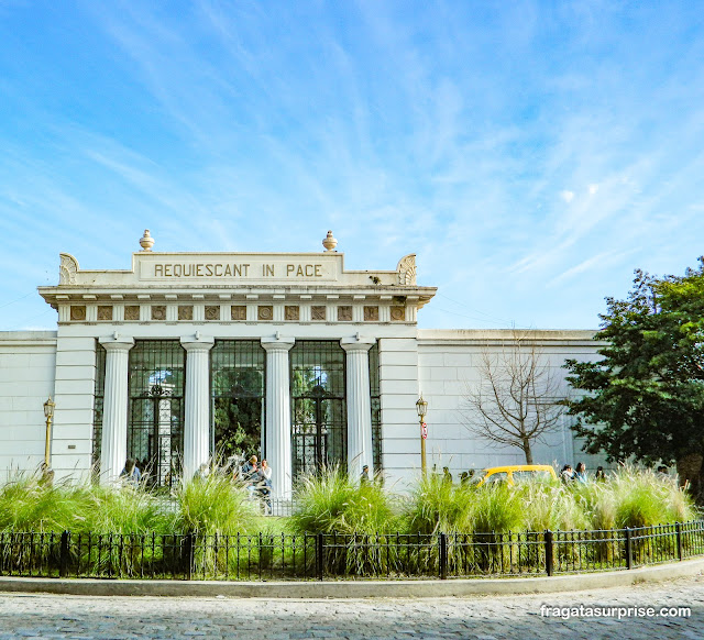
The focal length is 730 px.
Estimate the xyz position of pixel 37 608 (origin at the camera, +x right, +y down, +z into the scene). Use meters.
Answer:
(-3.94, 3.62, 9.20)

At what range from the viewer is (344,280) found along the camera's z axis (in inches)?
1031

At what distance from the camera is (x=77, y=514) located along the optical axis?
11.4 meters

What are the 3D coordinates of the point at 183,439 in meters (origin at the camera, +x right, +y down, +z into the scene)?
(-5.84, 4.13, 25.34)

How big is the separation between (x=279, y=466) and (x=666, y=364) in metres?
12.9

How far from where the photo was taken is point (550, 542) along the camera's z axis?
10648 millimetres

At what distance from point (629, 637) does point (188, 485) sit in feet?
21.4

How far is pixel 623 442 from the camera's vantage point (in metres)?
23.7

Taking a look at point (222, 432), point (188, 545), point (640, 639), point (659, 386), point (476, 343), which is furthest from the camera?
point (222, 432)

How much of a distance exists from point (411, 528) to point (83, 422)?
55.5 ft

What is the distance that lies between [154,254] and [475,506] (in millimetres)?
18077

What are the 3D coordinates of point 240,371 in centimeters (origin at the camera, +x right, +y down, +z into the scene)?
(-433, 198, 2839)

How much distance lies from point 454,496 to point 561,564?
194 cm

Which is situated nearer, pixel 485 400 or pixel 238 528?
pixel 238 528

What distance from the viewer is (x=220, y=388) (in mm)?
28078

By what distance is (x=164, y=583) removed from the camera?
10.2m

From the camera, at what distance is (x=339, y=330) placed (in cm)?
2594

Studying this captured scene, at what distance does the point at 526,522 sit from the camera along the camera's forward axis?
11281mm

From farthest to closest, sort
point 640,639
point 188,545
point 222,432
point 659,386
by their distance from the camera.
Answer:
point 222,432 > point 659,386 > point 188,545 > point 640,639

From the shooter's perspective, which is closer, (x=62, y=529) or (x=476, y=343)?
(x=62, y=529)

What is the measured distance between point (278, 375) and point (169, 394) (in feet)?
16.7

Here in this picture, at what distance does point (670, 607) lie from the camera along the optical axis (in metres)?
9.28
